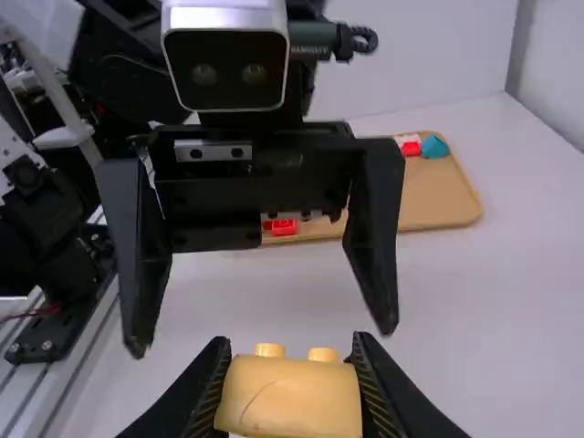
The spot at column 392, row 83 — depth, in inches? about 29.3 in
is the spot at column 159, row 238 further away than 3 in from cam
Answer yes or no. yes
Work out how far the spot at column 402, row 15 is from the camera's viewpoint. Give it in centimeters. about 66.4 cm
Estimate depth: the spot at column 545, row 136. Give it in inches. about 23.3 in
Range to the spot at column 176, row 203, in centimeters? about 18.4 cm
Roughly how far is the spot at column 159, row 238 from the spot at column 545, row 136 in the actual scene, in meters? about 0.659 m
